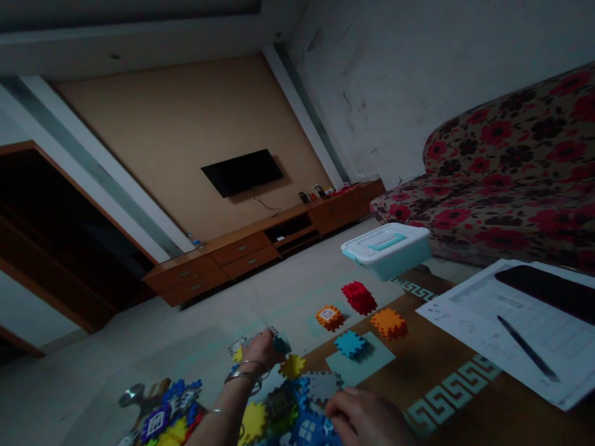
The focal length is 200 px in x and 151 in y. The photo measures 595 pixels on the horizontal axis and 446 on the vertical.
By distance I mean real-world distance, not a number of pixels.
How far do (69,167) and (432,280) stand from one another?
2.64 metres

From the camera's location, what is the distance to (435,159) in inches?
51.81

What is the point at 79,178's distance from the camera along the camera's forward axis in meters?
1.68

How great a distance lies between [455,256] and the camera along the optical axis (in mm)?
991

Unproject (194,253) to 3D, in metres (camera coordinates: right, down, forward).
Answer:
(-1.110, 0.441, 2.168)

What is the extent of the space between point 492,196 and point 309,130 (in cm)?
196.1

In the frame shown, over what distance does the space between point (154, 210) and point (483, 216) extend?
2453 millimetres

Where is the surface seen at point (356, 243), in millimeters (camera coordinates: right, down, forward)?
(206, 93, 676)

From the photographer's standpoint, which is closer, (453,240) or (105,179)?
(453,240)

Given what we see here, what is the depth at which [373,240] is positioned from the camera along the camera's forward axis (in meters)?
0.66

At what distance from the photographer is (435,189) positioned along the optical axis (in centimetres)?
117.6

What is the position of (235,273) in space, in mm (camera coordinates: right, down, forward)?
(-620, 675, 2023)

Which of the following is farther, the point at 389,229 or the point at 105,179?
the point at 105,179

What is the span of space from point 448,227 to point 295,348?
1.06 meters

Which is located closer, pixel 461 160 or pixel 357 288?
pixel 357 288

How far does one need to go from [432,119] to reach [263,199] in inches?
71.00

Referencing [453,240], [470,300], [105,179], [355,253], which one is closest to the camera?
[470,300]

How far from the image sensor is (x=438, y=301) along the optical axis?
0.45m

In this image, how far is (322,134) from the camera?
2303 millimetres

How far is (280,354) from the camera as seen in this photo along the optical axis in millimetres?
432

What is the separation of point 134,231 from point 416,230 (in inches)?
95.03

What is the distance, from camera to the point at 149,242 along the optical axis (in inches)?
82.52

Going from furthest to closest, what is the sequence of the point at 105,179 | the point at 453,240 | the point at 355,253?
1. the point at 105,179
2. the point at 453,240
3. the point at 355,253
